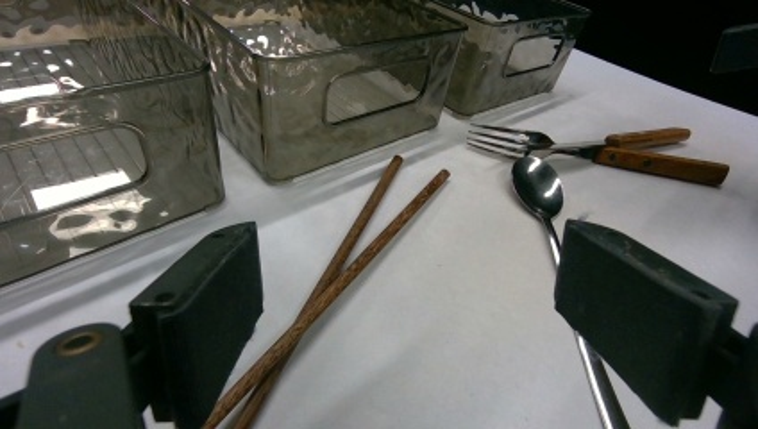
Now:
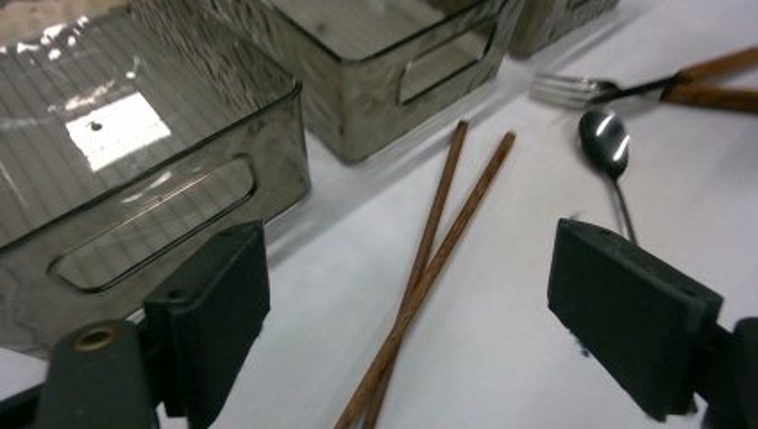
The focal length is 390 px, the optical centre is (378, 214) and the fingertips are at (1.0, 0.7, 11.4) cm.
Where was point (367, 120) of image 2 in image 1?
[289, 132]
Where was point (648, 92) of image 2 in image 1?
[580, 153]
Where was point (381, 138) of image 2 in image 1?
[308, 160]
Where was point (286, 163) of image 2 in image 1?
[191, 158]
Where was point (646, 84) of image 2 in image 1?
[579, 147]
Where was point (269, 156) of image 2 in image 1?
[166, 139]
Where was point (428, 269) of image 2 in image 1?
[334, 282]
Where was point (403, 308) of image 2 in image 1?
[297, 321]
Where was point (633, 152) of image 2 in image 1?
[568, 199]
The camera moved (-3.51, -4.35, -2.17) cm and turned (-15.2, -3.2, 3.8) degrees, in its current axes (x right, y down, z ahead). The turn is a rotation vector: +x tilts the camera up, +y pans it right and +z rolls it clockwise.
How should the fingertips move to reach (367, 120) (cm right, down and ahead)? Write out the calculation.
Same point in image 1: (289, 132)
Lens distortion: small
Corrected for the turn = (289, 132) rotated by (15.2, 3.2, -3.8) degrees = (295, 23)
Parallax in y = 23 − 120 = -97 px
Pixels from centre = 23 − 214 = -191 px
Depth = (focal length × move down − pixels from centre × move ahead) ÷ parallax = (390 × (-4.35) − (-191) × (-2.17)) ÷ (-97) = (-1696.5 − 414.47) ÷ (-97) = -2110.97 ÷ (-97) = 21.8 cm
Right of the camera = (x − centre x) × depth ÷ focal length = (367 − 378) × 21.8 ÷ 390 = -0.6 cm
Down from the camera = (y − centre y) × depth ÷ focal length = (120 − 214) × 21.8 ÷ 390 = -5.3 cm
From the fingertips = (right, down, depth) − fingertips = (-0.6, -5.3, 21.8) − (1.0, 0.7, 11.4) = (-1.6, -6.0, 10.4) cm
Would the fingertips close on that exact spot? no
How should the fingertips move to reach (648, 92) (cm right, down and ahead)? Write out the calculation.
Same point in image 1: (580, 153)
Lens distortion: small
Corrected for the turn = (580, 153) rotated by (15.2, 3.2, -3.8) degrees = (620, 19)
Parallax in y = 19 − 92 = -73 px
Pixels from centre = 19 − 214 = -195 px
Depth = (focal length × move down − pixels from centre × move ahead) ÷ parallax = (390 × (-4.35) − (-195) × (-2.17)) ÷ (-73) = (-1696.5 − 423.15) ÷ (-73) = -2119.65 ÷ (-73) = 29.0 cm
Right of the camera ≈ 20.3 cm
Down from the camera ≈ -9.3 cm
From the fingertips = (right, down, depth) − fingertips = (20.3, -9.3, 29.0) − (1.0, 0.7, 11.4) = (19.3, -10.0, 17.6) cm
Would the fingertips close on that exact spot? no
